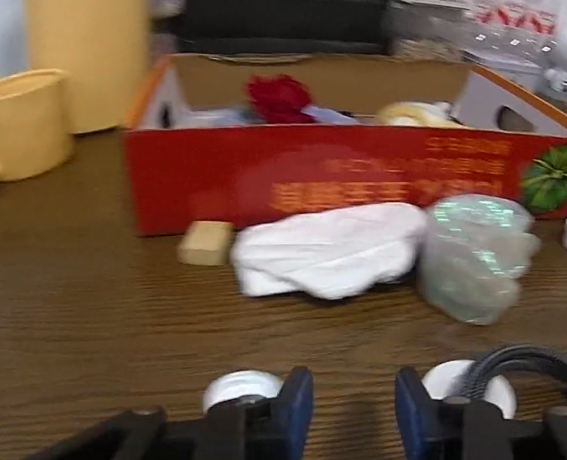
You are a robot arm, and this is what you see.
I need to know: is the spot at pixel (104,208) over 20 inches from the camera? no
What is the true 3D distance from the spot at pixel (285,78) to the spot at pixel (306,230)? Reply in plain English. 5 inches
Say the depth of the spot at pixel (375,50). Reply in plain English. 24 inches.
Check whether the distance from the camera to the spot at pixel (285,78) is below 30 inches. yes
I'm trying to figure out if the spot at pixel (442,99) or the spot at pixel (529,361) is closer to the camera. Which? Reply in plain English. The spot at pixel (529,361) is closest.
